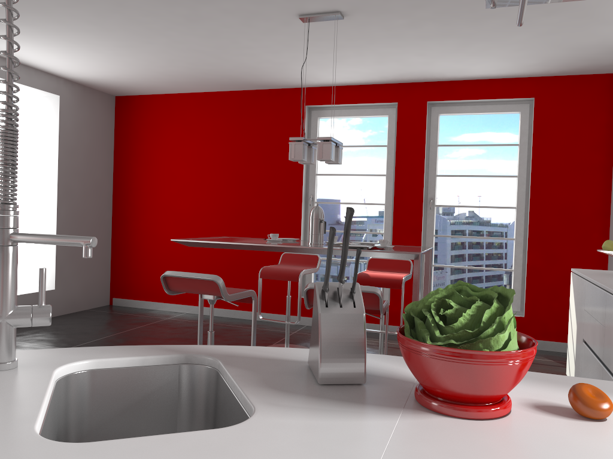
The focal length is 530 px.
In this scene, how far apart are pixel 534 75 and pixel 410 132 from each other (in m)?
1.25

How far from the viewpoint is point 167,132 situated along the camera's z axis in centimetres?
634

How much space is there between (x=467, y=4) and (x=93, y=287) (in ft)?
16.7

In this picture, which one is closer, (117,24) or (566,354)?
(117,24)

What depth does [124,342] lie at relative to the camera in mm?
4782

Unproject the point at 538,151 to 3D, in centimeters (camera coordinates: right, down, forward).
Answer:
(221, -74, 505)

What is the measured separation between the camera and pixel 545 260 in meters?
5.04

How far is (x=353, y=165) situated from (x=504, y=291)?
492 cm

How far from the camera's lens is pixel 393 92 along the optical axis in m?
5.48

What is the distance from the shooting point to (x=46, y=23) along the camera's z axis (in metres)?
4.07

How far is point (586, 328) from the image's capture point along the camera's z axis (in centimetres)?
323

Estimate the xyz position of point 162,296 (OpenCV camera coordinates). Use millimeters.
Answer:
(-1733, 811, 6392)

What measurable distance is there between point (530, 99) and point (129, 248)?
4.80 metres

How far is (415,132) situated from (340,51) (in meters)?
1.33

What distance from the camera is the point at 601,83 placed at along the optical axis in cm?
487

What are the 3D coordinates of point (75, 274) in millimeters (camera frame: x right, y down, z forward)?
(-2637, 510, 6065)

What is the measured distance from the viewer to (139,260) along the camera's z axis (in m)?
6.49

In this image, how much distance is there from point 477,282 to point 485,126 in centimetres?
158

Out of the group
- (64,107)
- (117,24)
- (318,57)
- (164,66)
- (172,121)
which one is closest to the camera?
(117,24)

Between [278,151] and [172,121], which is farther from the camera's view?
[172,121]

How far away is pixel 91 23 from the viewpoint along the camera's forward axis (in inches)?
159

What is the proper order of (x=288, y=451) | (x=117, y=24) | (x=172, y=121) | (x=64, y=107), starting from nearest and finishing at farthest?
(x=288, y=451), (x=117, y=24), (x=64, y=107), (x=172, y=121)

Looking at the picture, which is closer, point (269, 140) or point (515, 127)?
point (515, 127)
